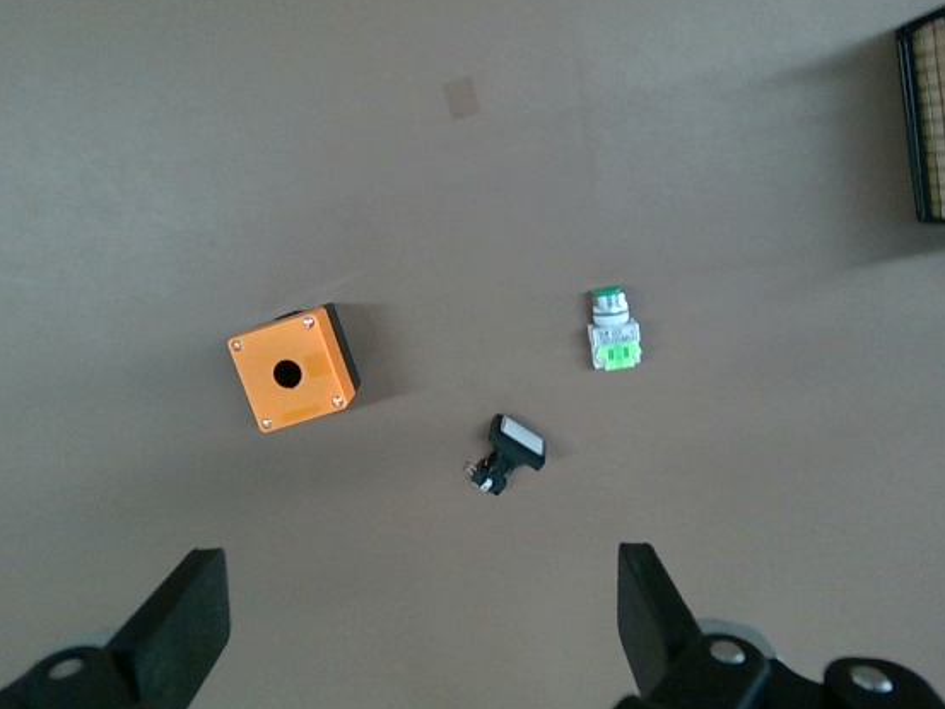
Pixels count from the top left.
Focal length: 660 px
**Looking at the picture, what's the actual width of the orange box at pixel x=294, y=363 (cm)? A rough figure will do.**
8 cm.

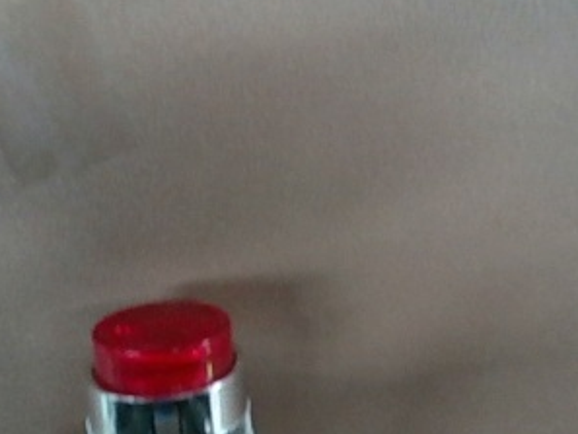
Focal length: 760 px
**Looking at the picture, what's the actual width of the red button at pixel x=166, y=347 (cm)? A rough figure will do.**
2 cm.

